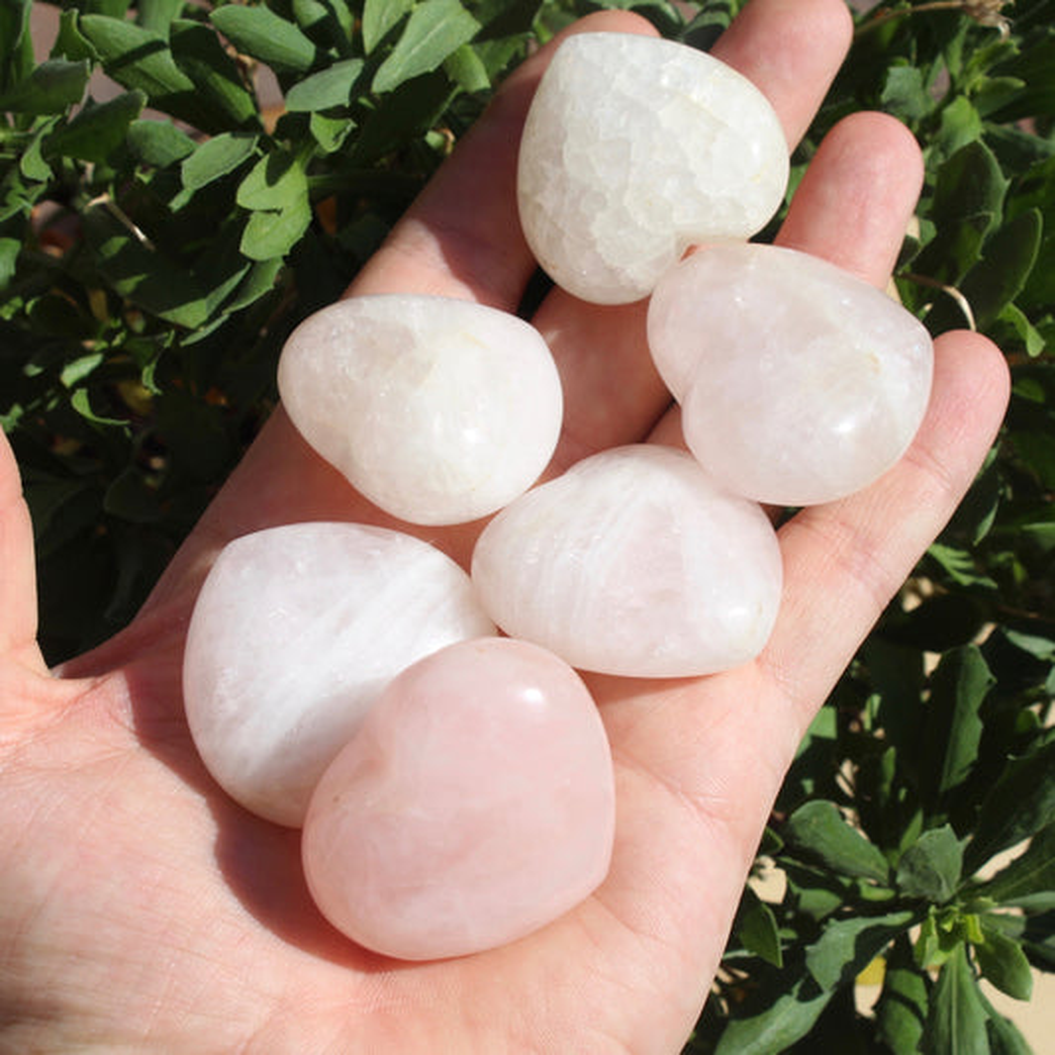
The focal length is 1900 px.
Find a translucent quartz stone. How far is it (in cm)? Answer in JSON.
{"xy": [466, 804], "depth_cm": 24.4}
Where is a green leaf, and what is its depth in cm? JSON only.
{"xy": [955, 719], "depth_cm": 29.2}
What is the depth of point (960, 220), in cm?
28.0
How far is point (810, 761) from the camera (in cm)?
29.9
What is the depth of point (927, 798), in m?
0.30
